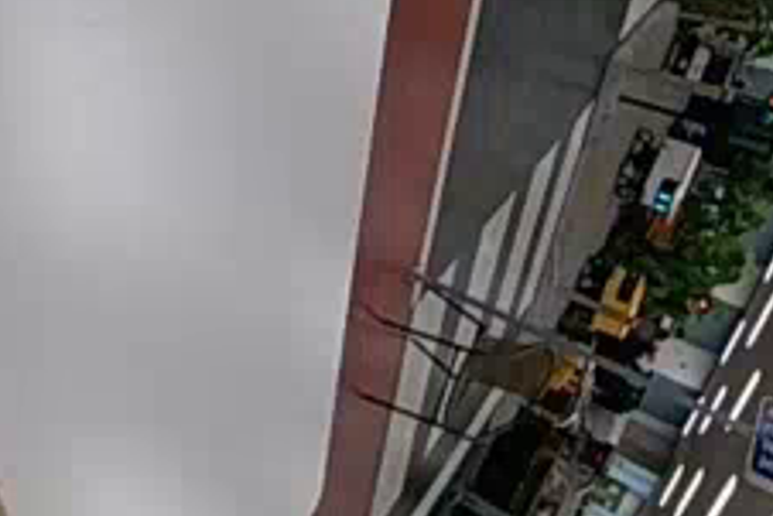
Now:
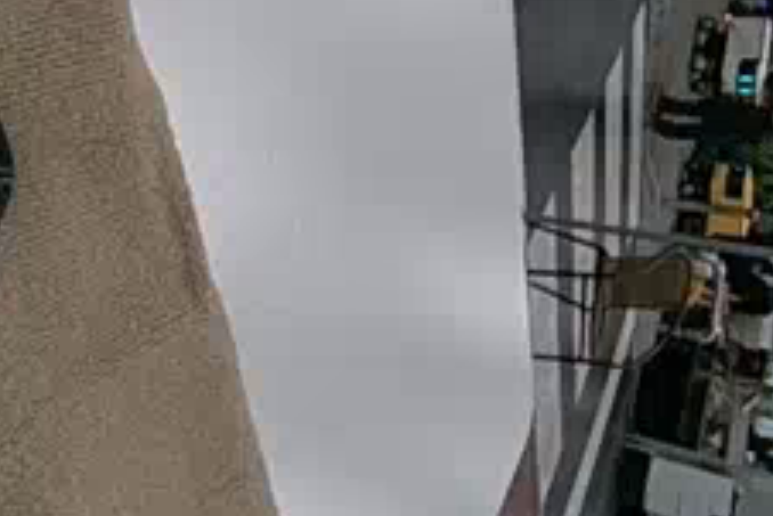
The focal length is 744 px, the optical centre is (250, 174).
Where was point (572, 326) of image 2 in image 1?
[438, 389]
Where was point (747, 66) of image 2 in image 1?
[668, 186]
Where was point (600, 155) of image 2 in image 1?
[511, 234]
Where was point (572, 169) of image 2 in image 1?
[481, 240]
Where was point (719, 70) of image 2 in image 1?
[644, 181]
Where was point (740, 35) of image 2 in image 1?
[670, 155]
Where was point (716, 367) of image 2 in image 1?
[563, 450]
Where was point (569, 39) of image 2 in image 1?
[510, 122]
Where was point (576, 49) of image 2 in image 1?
[514, 133]
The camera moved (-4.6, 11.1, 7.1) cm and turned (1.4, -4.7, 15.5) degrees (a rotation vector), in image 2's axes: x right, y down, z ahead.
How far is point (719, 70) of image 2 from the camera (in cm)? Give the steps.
Match in image 1: (644, 181)
Lens distortion: small
With the camera's turn undone = (644, 181) rotated by (-1.4, 4.7, -15.5) degrees = (714, 81)
Shift in y = 81 - 70 = 11 px
Pixels from centre = 81 - 174 = -93 px
Depth = (focal length * move down - pixels from centre * move ahead) / shift = (744 * 11.1 - (-93) * 7.1) / 11 = (8258.4 - (-660.3)) / 11 = 8918.7 / 11 = 810.8 cm
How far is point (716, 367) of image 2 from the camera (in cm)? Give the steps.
Match in image 1: (563, 450)
Lens distortion: small
With the camera's turn undone = (563, 450) rotated by (-1.4, 4.7, -15.5) degrees = (709, 376)
Shift in y = 376 - 367 = 9 px, too small to triangulate
Depth: about 820.1 cm
